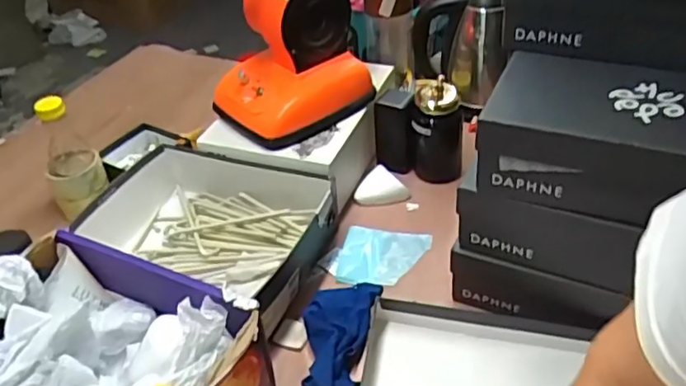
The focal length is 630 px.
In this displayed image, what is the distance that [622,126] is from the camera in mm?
609

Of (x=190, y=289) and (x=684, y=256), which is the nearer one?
(x=684, y=256)

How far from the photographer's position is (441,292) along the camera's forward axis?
831 millimetres

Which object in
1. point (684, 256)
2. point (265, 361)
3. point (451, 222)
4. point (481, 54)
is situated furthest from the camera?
point (481, 54)

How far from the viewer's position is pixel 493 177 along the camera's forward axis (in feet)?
2.194

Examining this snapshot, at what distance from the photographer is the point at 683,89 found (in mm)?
635

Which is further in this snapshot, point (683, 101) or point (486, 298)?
point (486, 298)

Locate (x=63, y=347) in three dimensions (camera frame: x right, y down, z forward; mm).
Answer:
(-285, 158, 641)

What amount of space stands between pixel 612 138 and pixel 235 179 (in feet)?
1.789

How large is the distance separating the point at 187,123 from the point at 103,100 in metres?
0.170

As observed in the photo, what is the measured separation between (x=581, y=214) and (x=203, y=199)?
0.568m

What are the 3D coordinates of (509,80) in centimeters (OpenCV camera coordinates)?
(18.0, -12.2, 68.2)

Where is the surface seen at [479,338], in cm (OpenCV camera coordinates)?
(16.0, 17.0, 73.5)

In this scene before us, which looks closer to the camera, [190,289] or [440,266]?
[190,289]

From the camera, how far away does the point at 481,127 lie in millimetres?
637

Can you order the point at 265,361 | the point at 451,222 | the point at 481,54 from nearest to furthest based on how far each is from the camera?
the point at 265,361 < the point at 451,222 < the point at 481,54

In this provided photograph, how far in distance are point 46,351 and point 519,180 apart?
0.509m

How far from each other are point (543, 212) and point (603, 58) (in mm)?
181

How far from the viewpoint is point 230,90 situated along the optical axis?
965mm

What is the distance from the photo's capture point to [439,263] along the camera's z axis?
2.815 feet

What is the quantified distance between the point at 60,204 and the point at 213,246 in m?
0.279

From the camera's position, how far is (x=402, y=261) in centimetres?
88.0

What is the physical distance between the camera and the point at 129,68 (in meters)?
1.194
